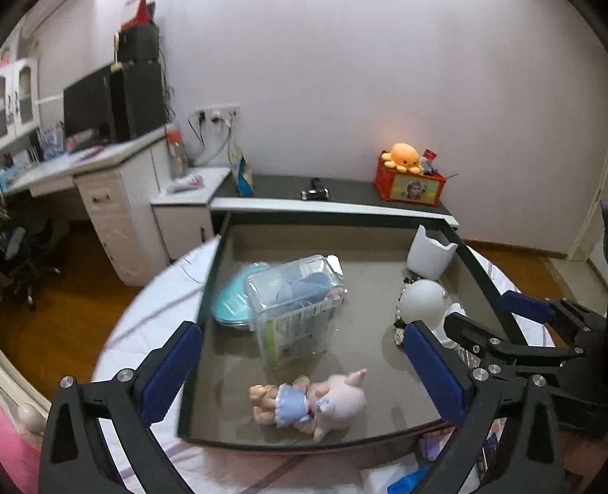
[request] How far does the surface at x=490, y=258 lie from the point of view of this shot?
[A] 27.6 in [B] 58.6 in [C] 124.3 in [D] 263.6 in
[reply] B
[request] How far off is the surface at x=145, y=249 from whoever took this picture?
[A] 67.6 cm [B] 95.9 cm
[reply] B
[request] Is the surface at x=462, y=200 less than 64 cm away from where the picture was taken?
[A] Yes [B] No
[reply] B
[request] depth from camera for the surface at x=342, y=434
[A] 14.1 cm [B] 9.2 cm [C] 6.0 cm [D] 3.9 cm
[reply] A
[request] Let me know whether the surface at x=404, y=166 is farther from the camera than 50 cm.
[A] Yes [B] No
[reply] A
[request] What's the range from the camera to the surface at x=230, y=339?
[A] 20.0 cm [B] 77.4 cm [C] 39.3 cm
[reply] A
